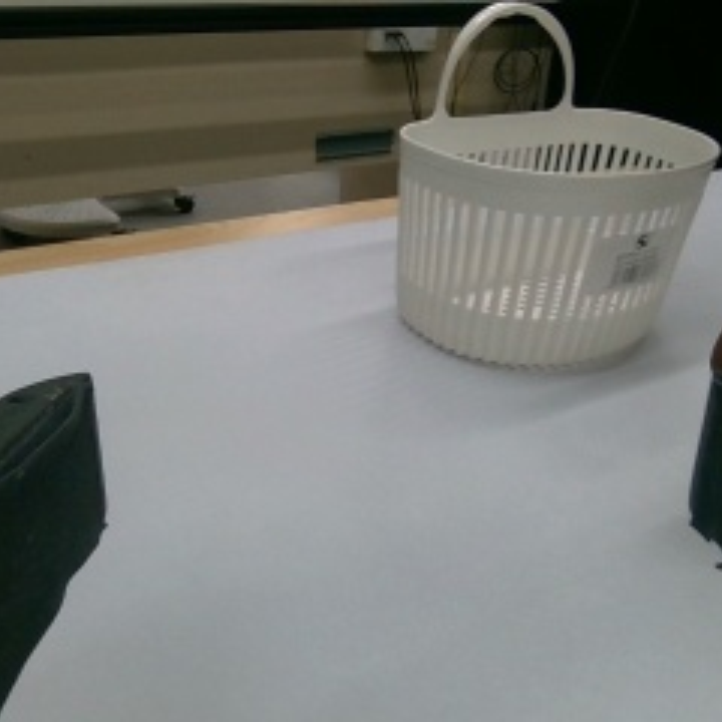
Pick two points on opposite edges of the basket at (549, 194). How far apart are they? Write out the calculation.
Actual span ≈ 15.3 cm
Edge pixels: (407, 127), (670, 285)
Span in the image = √((670 − 407)² + (285 − 127)²) = 307 px
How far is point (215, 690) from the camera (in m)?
0.183
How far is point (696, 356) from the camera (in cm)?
34.1
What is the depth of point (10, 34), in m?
0.931
